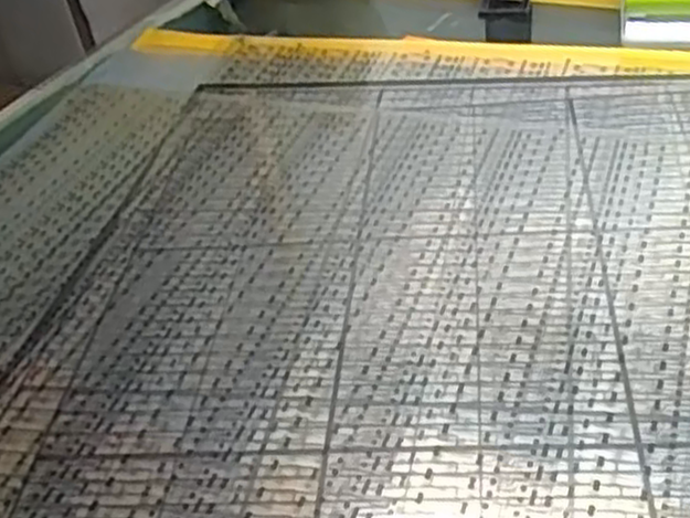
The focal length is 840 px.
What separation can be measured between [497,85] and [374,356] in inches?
10.11

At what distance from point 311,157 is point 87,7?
62.0 centimetres

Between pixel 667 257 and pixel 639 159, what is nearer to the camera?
pixel 667 257

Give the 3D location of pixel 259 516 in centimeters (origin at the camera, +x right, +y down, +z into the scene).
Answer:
(-3.1, 9.6, 31.8)

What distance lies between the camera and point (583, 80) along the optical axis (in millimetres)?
544

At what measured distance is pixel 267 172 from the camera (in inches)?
20.07

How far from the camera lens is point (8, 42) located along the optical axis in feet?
3.863

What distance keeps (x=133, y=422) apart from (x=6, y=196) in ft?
0.739

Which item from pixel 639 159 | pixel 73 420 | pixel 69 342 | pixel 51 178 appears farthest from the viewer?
pixel 51 178

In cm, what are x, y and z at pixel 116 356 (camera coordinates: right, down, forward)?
(-10.5, 4.5, 39.9)

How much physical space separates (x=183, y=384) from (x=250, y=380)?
30 millimetres

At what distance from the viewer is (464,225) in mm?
438

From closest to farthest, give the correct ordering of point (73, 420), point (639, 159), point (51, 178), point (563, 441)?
point (563, 441), point (73, 420), point (639, 159), point (51, 178)

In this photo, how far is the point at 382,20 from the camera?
2.485 ft

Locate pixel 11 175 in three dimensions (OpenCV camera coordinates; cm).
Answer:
(-20.8, -5.3, 54.6)

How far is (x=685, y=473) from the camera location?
0.991ft

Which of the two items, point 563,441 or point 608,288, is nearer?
point 563,441

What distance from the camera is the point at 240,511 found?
12.64 inches

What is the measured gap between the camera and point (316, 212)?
1.537 feet

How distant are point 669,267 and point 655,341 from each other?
0.052 m

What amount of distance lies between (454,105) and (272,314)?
0.699 ft

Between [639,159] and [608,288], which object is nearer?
[608,288]

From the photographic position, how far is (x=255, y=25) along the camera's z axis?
0.807 meters
